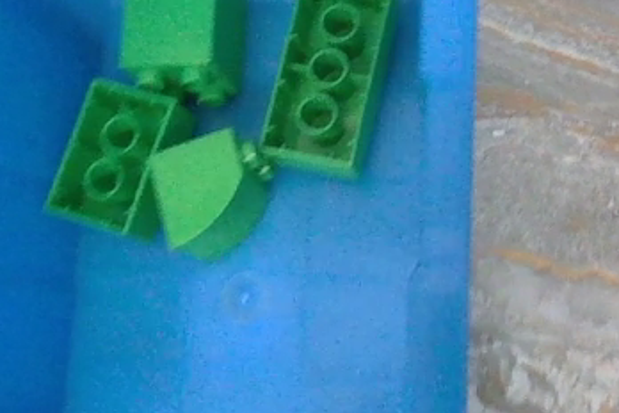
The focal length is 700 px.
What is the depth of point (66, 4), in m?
0.23
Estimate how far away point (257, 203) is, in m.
0.23
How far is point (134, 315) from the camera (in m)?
0.25
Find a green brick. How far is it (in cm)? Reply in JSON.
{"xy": [337, 50], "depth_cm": 22.1}
